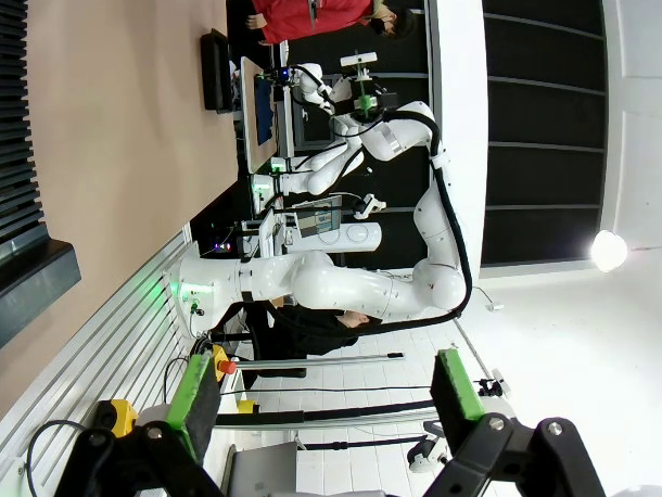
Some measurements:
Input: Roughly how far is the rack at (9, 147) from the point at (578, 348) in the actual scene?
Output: 477.0 cm.
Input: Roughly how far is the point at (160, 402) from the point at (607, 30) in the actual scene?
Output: 665.2 cm.
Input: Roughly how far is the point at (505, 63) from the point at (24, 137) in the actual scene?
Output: 543.3 cm.
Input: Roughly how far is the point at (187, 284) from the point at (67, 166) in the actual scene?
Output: 63.1 cm.
